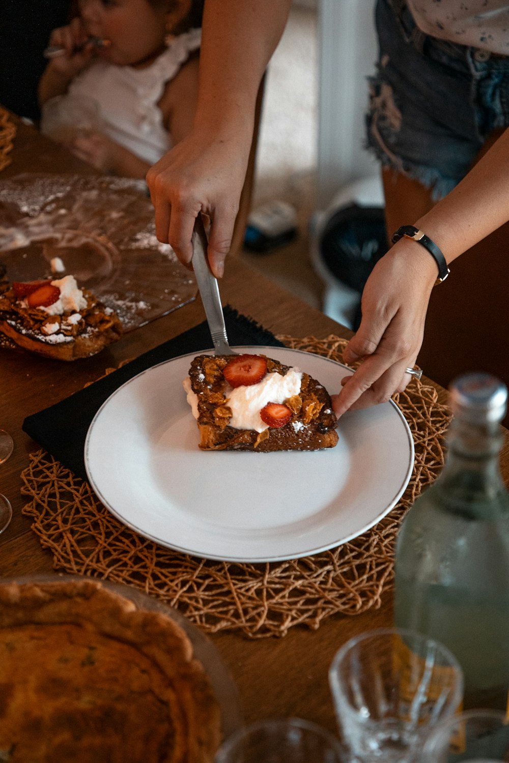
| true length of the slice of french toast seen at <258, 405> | 13.3 cm. |
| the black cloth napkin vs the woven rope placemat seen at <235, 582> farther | The black cloth napkin. |
